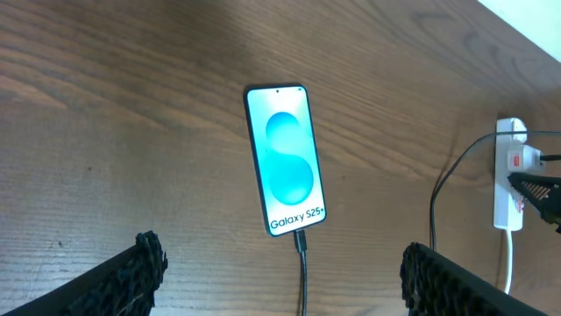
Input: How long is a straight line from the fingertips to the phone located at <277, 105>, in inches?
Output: 9.1 in
